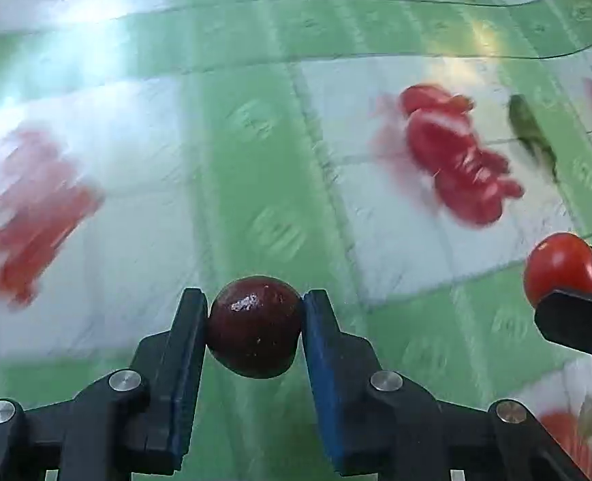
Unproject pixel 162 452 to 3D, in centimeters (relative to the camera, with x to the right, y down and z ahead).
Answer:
(-2.3, 3.9, 6.6)

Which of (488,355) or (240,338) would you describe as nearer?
(240,338)

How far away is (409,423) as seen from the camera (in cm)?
7.1

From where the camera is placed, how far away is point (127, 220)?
0.167 meters

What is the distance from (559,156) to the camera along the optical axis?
0.225 meters

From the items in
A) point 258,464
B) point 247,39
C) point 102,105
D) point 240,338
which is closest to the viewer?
point 240,338

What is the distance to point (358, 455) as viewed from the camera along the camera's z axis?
0.070m

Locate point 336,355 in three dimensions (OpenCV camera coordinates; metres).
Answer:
(0.009, 0.026, 0.093)

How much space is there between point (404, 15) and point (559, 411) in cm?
25.6

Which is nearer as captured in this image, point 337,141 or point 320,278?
point 320,278

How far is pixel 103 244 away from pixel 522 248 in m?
0.200

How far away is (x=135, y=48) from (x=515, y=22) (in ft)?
0.942

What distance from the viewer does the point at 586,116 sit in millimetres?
246

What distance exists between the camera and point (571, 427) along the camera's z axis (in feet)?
0.538

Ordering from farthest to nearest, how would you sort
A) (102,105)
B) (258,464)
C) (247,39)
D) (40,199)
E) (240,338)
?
(247,39)
(102,105)
(40,199)
(258,464)
(240,338)

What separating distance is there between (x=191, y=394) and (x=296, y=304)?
43 mm

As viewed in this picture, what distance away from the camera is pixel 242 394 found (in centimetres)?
15.1

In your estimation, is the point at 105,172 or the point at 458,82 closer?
the point at 105,172

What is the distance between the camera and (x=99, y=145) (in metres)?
0.178

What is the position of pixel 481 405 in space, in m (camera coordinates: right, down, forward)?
(0.083, 0.074, 0.163)

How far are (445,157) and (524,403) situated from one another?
0.130 metres

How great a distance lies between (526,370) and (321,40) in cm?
20.9

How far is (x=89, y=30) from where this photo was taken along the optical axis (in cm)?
20.4
